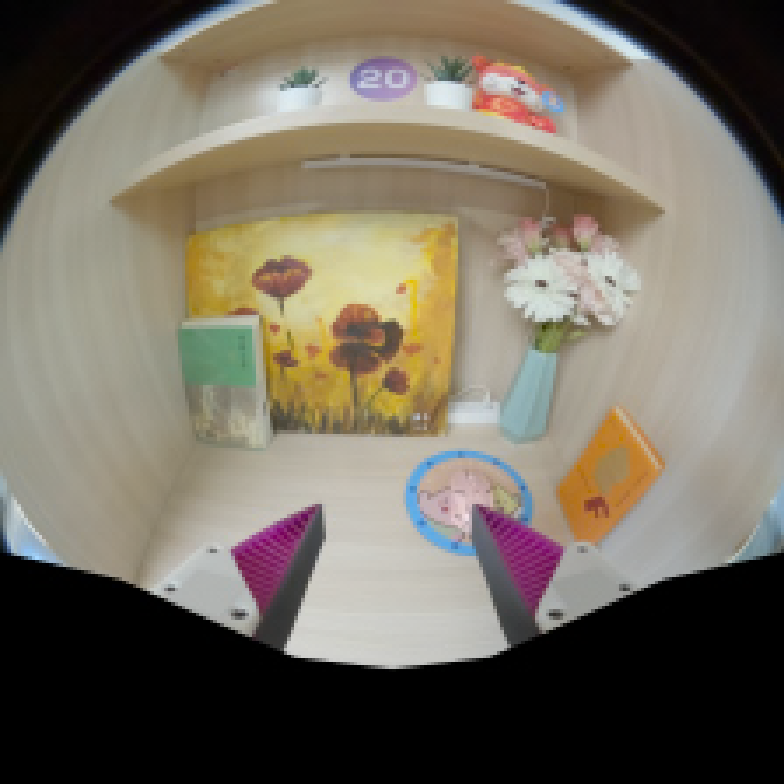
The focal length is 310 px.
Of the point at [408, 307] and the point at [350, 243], the point at [408, 307] is lower.
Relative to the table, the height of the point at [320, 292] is 0.27 m.
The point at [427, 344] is 0.18 m above the table.
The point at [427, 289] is 0.27 m above the table.
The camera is 0.41 m above the table.
